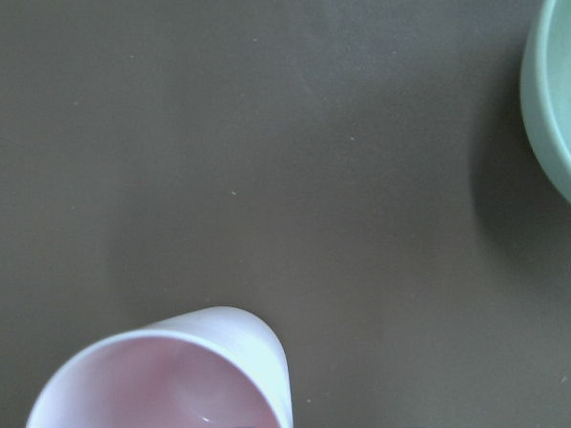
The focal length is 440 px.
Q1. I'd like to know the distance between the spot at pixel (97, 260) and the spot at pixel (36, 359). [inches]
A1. Roughly 2.2 in in a straight line.

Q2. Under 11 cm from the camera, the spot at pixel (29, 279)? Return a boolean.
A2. false

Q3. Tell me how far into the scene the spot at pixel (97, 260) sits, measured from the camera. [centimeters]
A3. It's 21.0 cm away.

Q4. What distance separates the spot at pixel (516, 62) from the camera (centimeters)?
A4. 19.1 cm.

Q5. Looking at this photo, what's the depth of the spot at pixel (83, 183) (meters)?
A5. It's 0.211 m away.

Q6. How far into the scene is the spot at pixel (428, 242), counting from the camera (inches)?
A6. It's 7.7 in away.

